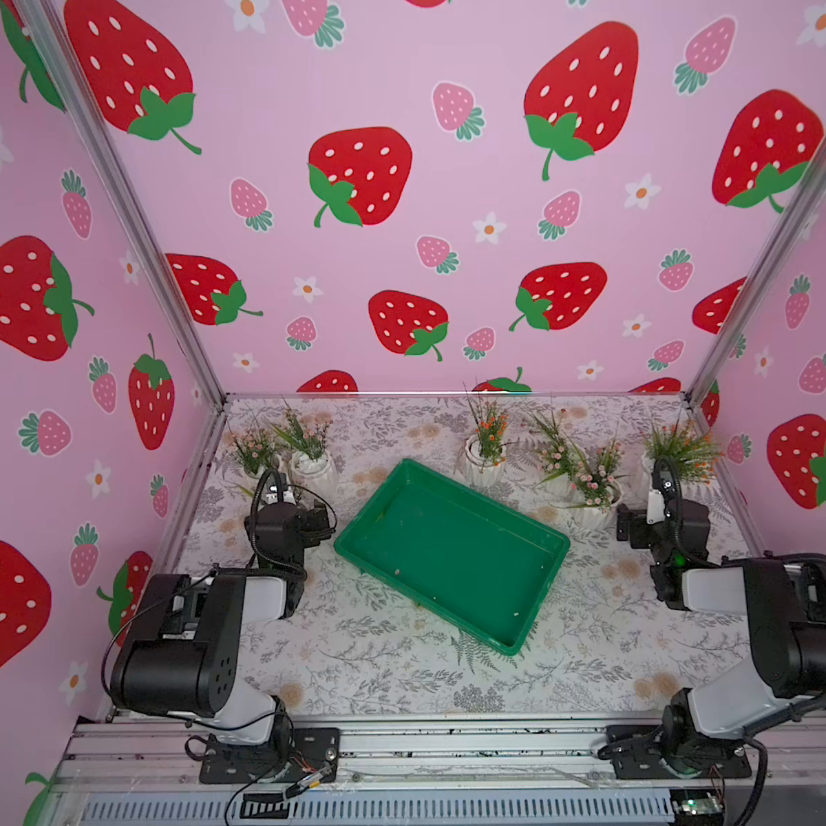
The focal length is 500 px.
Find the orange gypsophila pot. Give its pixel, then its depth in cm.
(484, 453), 104.3 cm
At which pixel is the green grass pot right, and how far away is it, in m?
(686, 451), 0.962 m
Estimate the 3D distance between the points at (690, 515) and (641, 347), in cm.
54.7
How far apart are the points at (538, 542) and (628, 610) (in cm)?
19.4
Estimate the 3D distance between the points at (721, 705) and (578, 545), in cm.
40.3
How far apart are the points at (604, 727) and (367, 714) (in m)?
0.373
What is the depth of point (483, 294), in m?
1.062
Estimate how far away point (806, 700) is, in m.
0.500
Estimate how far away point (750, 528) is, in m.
1.061
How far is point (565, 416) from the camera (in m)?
1.200
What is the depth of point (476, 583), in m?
0.873
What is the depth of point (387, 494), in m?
0.998
